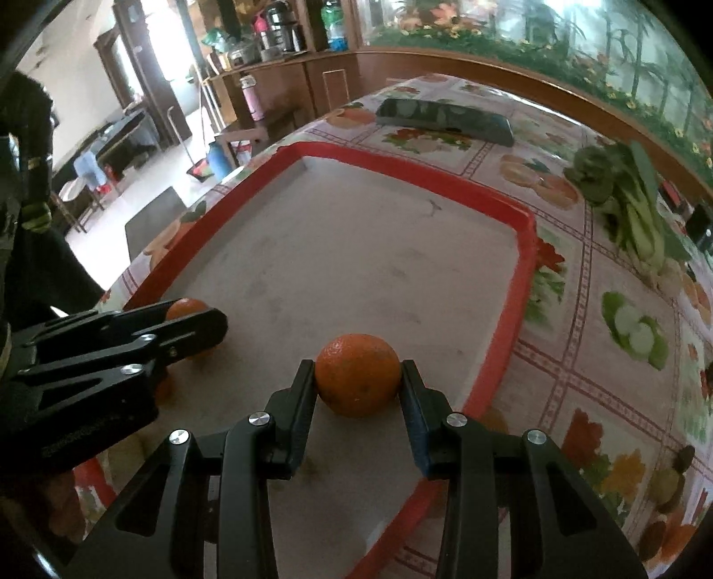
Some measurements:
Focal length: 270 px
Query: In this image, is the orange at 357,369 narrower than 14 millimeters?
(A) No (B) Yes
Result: (A) No
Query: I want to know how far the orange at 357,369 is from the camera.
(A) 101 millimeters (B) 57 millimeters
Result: (A) 101 millimeters
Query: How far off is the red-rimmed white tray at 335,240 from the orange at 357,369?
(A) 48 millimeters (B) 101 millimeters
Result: (B) 101 millimeters
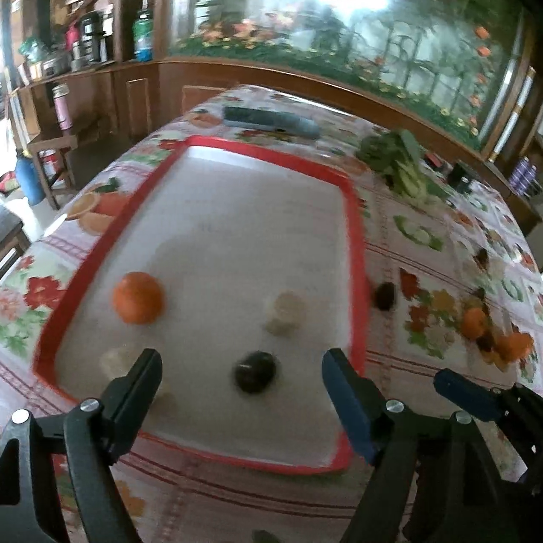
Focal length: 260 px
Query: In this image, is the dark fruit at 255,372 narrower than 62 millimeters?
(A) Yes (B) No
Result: (A) Yes
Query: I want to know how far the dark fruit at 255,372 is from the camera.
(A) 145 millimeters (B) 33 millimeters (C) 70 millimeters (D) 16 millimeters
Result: (A) 145 millimeters
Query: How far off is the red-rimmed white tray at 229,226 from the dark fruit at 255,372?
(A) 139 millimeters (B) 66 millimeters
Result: (A) 139 millimeters
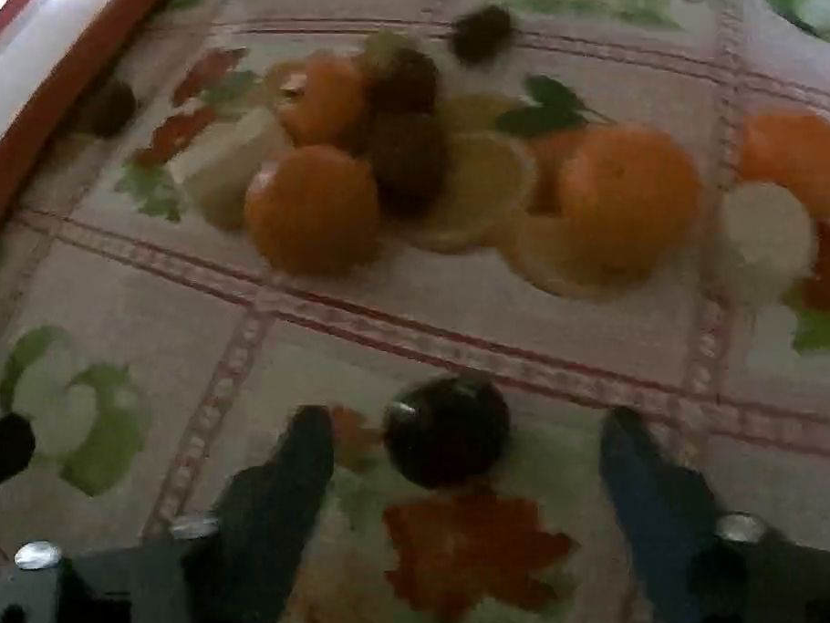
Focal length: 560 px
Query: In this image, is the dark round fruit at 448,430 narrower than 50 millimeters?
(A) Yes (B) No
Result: (A) Yes
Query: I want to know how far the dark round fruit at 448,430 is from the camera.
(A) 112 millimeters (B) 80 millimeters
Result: (A) 112 millimeters
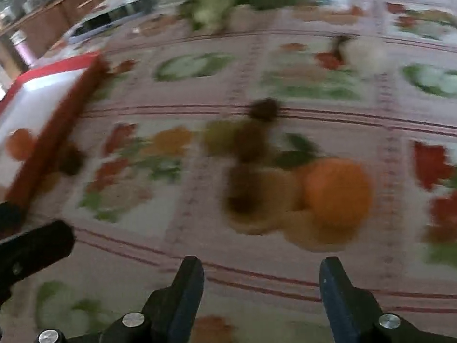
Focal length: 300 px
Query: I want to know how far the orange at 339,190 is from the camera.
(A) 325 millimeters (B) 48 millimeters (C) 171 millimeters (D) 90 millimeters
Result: (C) 171 millimeters
